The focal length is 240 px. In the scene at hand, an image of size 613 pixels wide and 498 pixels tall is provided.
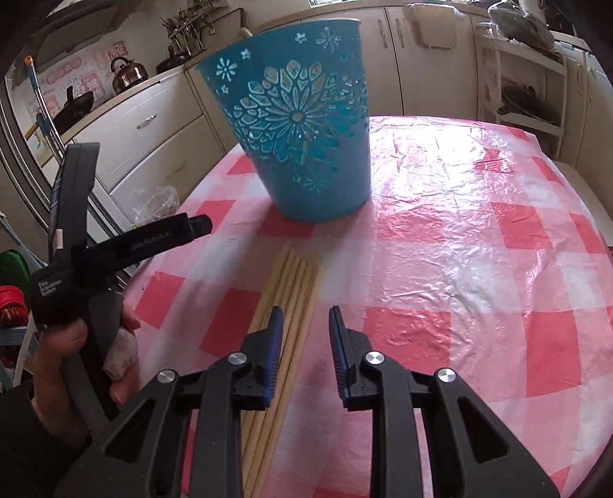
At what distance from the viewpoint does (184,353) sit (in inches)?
5.98

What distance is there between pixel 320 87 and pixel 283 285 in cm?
13.5

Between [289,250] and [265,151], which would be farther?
[289,250]

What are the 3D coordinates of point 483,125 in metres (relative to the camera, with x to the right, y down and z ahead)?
(0.282, -0.208, 0.250)

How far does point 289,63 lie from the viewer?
0.321 ft

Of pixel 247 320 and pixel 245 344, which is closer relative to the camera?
pixel 245 344

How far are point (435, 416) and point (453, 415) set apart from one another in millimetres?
12

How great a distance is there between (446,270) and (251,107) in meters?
0.169

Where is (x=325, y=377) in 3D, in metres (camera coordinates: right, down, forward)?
(0.011, 0.069, 0.122)

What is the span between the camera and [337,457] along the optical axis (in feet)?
0.290

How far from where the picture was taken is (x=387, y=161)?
243 millimetres

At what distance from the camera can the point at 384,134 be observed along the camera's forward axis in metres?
0.290

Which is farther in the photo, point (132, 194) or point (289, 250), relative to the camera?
point (132, 194)

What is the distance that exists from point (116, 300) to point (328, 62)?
0.207 metres

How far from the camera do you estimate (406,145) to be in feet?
0.849

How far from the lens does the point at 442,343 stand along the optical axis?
0.374ft

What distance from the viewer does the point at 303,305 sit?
157 mm

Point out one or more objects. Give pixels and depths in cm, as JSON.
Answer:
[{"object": "teal cut-out basket", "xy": [307, 126], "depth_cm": 13.4}, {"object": "counter", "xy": [479, 245], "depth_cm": 14.6}]
